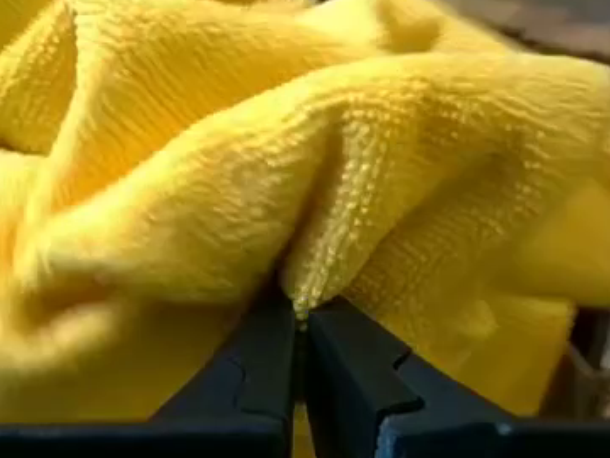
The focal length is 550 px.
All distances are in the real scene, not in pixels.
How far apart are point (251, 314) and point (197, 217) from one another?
18 mm

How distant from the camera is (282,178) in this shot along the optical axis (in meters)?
0.090

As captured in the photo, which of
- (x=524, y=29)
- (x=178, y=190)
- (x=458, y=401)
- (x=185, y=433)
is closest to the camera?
(x=185, y=433)

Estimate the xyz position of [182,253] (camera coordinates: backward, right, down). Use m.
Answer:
(-0.089, -0.020, 0.004)

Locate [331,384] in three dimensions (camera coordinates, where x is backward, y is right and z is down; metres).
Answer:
(-0.079, 0.003, 0.022)

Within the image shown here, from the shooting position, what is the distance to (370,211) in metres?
0.092

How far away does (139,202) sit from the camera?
88 mm

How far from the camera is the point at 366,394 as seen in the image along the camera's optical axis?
0.217ft

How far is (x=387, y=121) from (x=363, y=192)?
1.2 centimetres

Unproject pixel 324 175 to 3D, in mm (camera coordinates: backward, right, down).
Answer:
(-93, 3, -9)

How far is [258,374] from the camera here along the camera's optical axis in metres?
0.069

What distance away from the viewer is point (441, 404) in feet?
0.210

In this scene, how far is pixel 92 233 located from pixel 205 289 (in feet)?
0.070

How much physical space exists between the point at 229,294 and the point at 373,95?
0.136 feet

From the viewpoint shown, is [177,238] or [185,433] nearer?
[185,433]

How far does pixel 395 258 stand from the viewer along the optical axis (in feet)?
0.337

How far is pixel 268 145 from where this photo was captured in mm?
89

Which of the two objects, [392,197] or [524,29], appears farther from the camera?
[524,29]

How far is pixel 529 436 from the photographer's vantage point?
0.037 m

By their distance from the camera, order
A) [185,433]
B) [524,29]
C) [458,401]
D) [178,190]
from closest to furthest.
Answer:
[185,433]
[458,401]
[178,190]
[524,29]

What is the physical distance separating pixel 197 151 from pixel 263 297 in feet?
0.092

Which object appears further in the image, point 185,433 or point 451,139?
point 451,139

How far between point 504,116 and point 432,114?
12 millimetres
